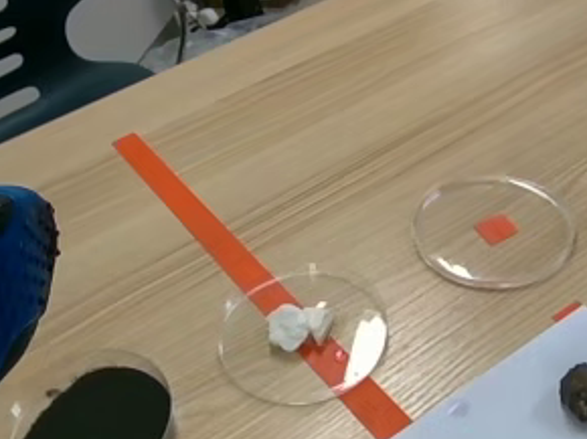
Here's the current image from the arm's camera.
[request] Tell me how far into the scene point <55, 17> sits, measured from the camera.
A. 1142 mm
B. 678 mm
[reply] A. 1142 mm
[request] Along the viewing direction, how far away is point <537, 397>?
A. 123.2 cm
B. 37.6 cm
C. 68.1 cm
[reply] B. 37.6 cm
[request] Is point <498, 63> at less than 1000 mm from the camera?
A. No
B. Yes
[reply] B. Yes
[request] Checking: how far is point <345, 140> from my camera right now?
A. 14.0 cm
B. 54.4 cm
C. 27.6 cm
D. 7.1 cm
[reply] B. 54.4 cm
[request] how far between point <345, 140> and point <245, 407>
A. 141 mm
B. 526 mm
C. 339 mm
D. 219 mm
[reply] D. 219 mm
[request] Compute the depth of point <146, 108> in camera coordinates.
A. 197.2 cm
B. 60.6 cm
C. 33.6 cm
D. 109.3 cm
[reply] B. 60.6 cm
